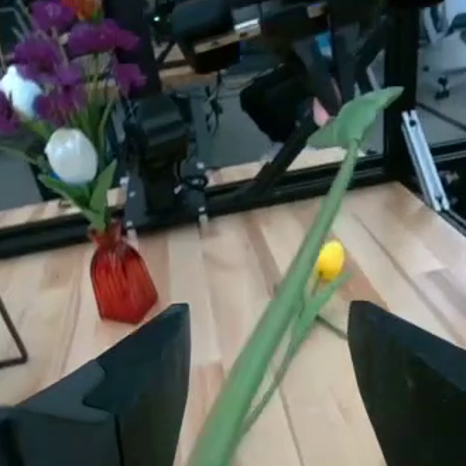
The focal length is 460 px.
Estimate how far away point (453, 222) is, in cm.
58.7
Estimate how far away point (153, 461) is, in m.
0.074
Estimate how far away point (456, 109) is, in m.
3.317
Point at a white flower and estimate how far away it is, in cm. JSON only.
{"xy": [71, 154], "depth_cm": 35.4}
